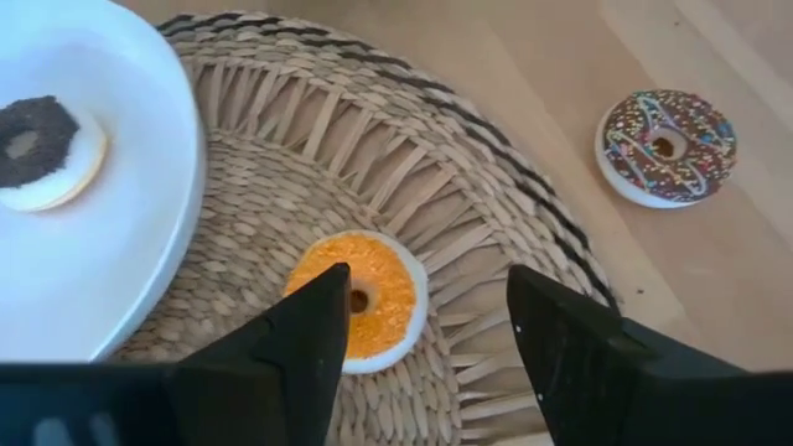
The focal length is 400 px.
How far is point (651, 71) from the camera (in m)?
0.178
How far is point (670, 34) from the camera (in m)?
0.182
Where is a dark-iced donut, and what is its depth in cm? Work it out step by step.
Pixel: (36, 148)
Edges: (53, 97), (53, 206)
Apparent size = 206 - 97 = 109 px
Physical size ≈ 4.6 cm
Depth = focal length × physical size / apparent size = 400 × 4.6 / 109 = 16.9 cm
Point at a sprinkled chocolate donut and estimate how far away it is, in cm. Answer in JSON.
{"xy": [670, 146], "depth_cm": 15.3}
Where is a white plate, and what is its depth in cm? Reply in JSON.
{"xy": [86, 236], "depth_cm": 17.0}
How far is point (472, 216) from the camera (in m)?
0.163
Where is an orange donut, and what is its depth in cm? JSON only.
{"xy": [359, 297], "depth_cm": 13.5}
